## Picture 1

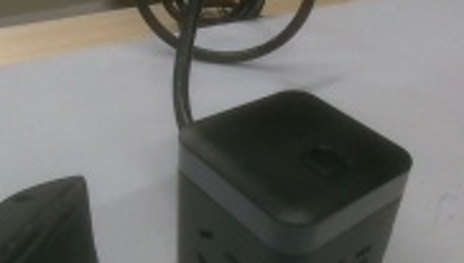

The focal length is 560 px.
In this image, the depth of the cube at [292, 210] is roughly 151 mm.
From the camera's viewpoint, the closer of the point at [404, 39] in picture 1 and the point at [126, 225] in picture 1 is the point at [126, 225] in picture 1.
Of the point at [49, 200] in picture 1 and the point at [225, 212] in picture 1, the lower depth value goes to the point at [49, 200] in picture 1.
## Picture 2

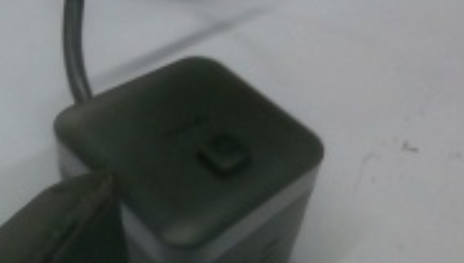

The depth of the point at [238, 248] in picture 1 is 167 mm.
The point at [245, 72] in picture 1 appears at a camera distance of 342 mm.
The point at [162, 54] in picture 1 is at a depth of 353 mm.
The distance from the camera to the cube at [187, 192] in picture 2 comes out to 142 mm.
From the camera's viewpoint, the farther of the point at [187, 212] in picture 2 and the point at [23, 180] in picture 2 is the point at [23, 180] in picture 2.
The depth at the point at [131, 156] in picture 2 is 149 mm.
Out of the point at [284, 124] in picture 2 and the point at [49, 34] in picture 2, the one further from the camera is the point at [49, 34] in picture 2.
